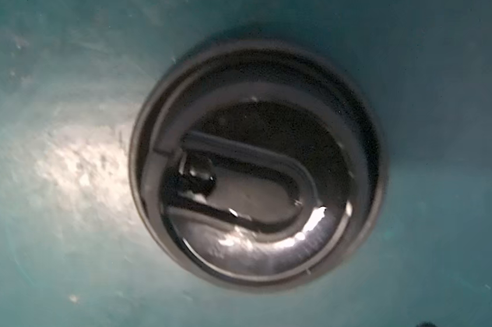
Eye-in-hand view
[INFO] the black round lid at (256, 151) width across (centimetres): 8.4
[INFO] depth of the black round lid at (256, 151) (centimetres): 12.4
